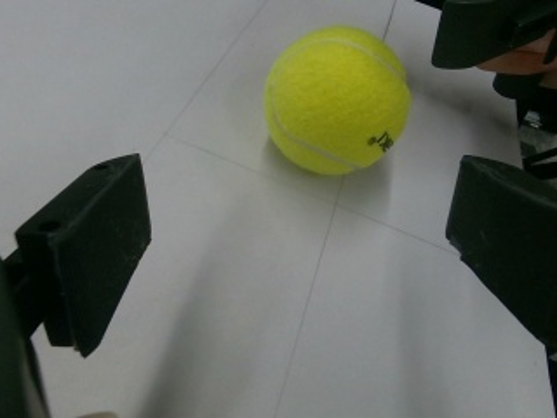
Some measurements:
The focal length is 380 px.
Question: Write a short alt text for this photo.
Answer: Tennis ball between dark gripper jaws

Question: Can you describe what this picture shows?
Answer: A yellow-green tennis ball sits on a pale floor with thin seam lines, with dark gripper jaws visible on either side of the view.

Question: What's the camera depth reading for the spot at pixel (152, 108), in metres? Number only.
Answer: 0.197

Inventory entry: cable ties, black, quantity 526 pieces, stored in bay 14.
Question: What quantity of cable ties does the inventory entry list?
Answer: The entry lists 526 pieces.

